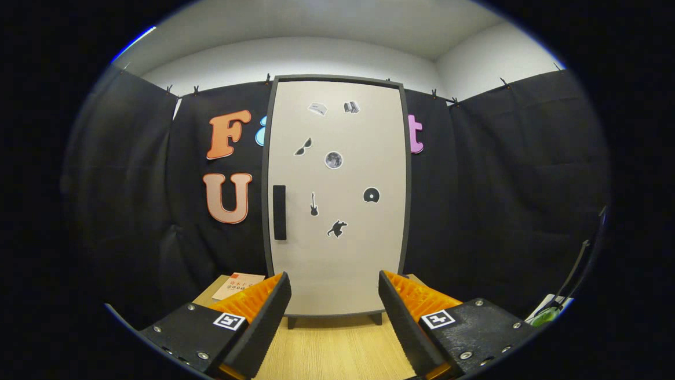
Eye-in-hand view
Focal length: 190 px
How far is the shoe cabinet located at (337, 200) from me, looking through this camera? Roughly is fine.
approx. 41 centimetres
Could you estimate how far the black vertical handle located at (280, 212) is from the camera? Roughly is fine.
approx. 39 centimetres
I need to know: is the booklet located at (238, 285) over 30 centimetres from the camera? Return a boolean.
true
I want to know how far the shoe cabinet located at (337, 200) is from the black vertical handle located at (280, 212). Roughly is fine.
approx. 13 centimetres
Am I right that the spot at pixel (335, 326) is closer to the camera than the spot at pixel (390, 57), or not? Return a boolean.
true
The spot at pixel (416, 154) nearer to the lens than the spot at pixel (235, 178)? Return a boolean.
false
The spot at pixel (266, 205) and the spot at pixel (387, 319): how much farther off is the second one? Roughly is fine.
approx. 13 centimetres
